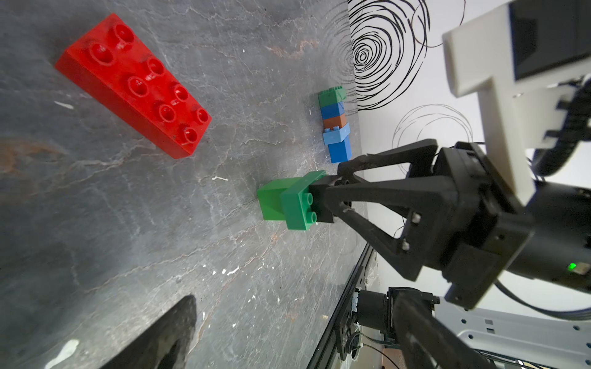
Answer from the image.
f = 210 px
**Question:** how far between the spot at pixel (182,335) and the spot at pixel (62,197)
(Unit: centimeters)
**Answer:** The estimated distance from the spot at pixel (62,197) to the spot at pixel (182,335) is 8.0 cm.

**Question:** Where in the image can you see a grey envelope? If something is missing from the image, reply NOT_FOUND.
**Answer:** NOT_FOUND

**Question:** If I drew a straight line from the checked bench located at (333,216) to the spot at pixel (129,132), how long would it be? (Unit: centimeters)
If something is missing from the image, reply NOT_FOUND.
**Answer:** NOT_FOUND

**Question:** Give a pixel on a green square brick, and its distance along the optical axis in centimeters. If something is missing from the image, reply NOT_FOUND.
**Answer:** (268,204), 20.3 cm

**Question:** The spot at pixel (461,69) is how far from the camera? (Unit: centimeters)
**Answer:** In this image, the depth of the spot at pixel (461,69) is roughly 10.1 cm.

